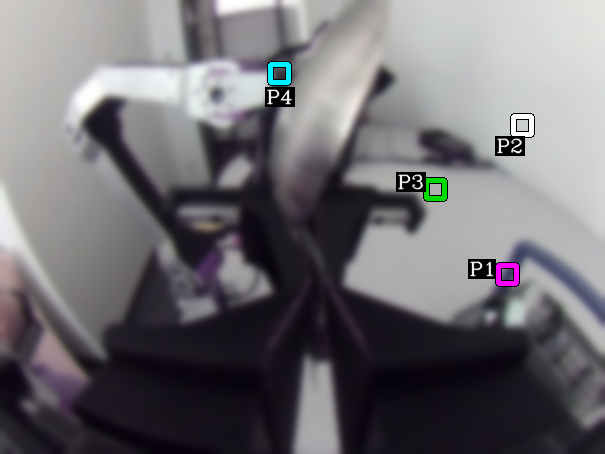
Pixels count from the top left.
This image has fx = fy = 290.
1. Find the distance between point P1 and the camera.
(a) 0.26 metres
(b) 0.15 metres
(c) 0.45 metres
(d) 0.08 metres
a
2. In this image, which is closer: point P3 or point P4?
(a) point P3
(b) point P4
b
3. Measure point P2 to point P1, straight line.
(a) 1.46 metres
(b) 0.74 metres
b
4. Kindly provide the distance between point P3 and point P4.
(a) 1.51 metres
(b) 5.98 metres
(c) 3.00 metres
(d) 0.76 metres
d
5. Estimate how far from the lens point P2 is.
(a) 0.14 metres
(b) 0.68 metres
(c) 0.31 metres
b
